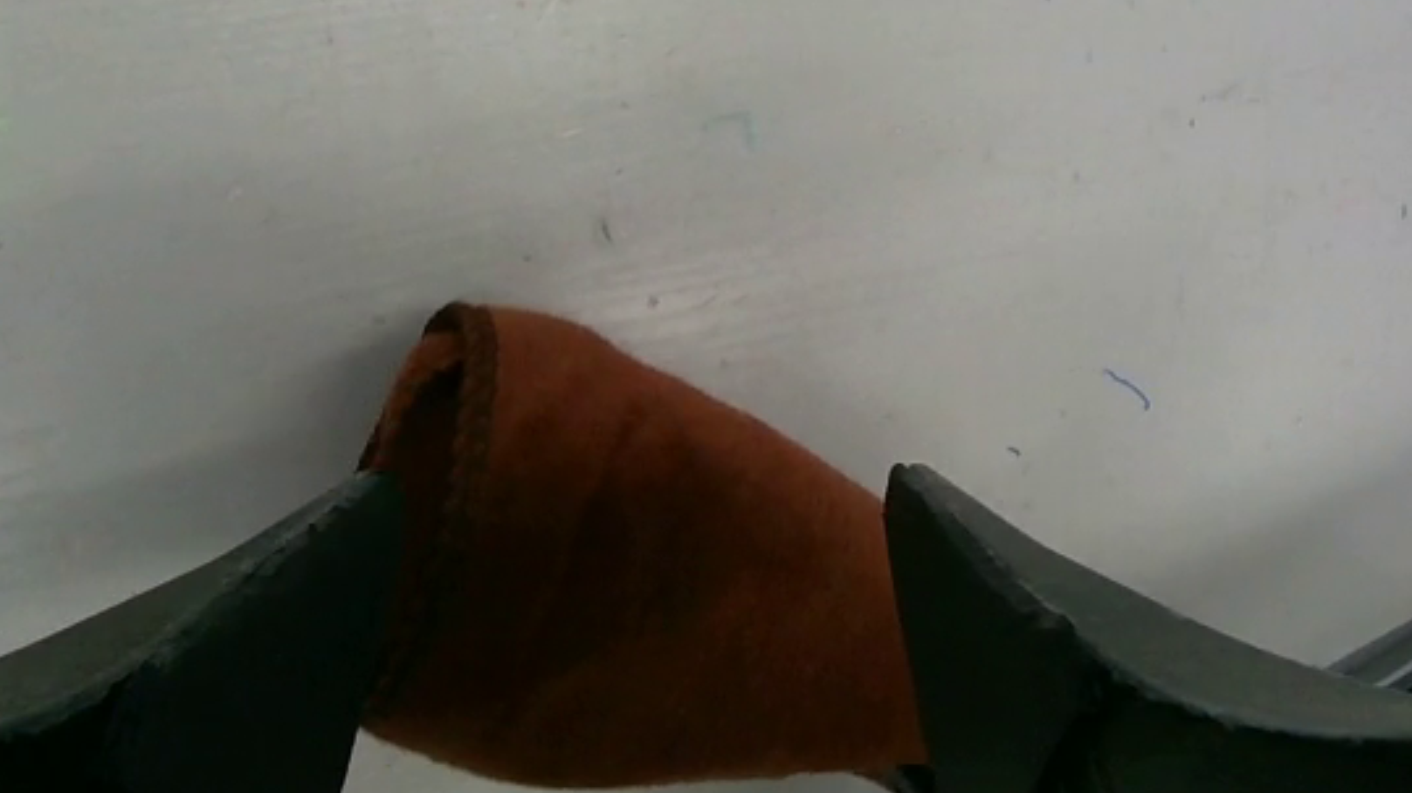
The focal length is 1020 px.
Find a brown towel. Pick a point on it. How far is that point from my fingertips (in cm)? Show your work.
Where the fingertips would meet: pixel (644, 480), depth: about 14.8 cm
Brown towel: pixel (645, 590), depth: about 18.0 cm
Forward = object depth - fingertip depth = 18.0 - 14.8 = 3.2 cm
Right of the fingertips: about -0.2 cm
Down from the fingertips: about 2.5 cm
Straight-line distance = sqrt(forward^2 + right^2 + down^2) = sqrt(3.2^2 + (-0.2)^2 + 2.5^2) = 4.1 cm
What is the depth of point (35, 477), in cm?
17.8
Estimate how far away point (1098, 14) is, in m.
0.269
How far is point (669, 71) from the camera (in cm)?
21.8
